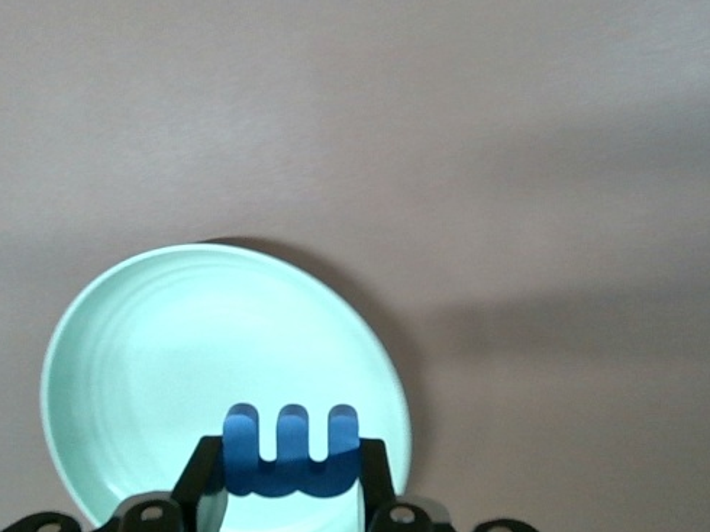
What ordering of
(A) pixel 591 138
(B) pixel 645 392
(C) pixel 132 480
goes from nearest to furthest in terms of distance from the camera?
(A) pixel 591 138 → (B) pixel 645 392 → (C) pixel 132 480

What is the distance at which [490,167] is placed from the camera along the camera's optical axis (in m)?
0.271

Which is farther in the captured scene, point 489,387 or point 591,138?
point 489,387

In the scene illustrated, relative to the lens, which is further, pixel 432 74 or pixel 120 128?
pixel 120 128

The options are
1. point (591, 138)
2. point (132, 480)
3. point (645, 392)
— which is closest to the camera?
point (591, 138)

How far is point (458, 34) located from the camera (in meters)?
0.261

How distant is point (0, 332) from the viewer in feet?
1.055

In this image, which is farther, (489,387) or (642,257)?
(489,387)

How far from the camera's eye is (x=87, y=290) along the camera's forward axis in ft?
0.913

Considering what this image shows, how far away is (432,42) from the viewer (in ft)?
0.862

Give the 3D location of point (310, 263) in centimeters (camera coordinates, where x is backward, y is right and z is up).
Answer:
(-29.1, -2.3, 0.1)

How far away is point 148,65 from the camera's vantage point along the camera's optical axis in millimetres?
280

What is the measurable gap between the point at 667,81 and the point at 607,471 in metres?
0.192

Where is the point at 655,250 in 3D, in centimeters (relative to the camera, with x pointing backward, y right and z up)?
(-27.0, 14.1, 0.7)

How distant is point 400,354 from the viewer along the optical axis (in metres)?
0.295

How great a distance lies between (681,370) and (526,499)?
103 mm

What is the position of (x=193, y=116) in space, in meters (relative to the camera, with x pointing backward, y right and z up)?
(-0.283, -0.082, 0.076)

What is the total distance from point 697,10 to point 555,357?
16.6 centimetres

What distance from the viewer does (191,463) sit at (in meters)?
0.139

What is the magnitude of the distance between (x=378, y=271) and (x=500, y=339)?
0.070 m

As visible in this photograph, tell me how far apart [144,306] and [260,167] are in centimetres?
9.9

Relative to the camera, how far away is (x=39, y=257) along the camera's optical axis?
1.012ft

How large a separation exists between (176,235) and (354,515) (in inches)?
7.03
